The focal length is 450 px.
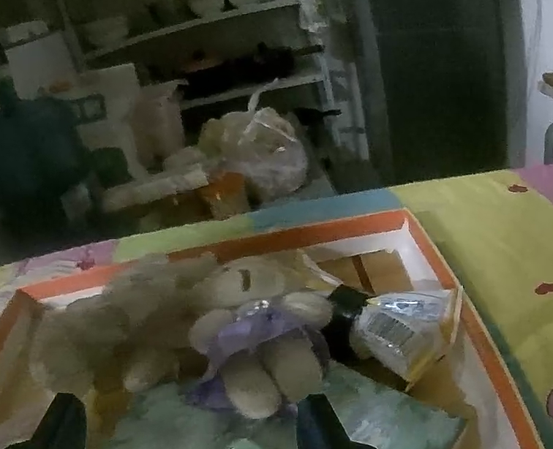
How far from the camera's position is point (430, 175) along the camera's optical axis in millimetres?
1960

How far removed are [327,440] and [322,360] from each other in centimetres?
8.6

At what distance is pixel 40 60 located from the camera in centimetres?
137.4

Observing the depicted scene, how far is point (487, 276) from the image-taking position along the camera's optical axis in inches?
10.92

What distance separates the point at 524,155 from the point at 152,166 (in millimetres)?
1781

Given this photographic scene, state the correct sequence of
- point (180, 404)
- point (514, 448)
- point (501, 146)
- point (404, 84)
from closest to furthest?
point (514, 448) → point (180, 404) → point (404, 84) → point (501, 146)

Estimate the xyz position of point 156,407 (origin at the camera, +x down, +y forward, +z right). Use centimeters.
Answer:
(8.5, 19.3, -5.4)

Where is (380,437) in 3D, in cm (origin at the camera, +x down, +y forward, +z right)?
(8.1, 15.9, 4.3)

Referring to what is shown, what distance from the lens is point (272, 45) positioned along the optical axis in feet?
6.532

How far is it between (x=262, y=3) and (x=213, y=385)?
181.1cm

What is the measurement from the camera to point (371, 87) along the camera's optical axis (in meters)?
1.866

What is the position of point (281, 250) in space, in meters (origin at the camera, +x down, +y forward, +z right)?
(0.018, 0.308, 0.004)

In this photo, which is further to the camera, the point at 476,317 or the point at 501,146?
the point at 501,146

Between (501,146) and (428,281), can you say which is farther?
(501,146)

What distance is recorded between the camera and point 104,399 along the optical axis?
0.696 ft

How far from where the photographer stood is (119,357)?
0.203 metres

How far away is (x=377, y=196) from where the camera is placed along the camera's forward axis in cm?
40.0

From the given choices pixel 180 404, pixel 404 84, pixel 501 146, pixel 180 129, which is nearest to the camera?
pixel 180 404

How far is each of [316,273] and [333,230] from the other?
0.174 ft

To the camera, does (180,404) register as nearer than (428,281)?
Yes

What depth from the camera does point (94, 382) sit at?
199 mm

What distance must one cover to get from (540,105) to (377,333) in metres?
2.018

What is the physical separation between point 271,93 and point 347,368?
6.142 feet
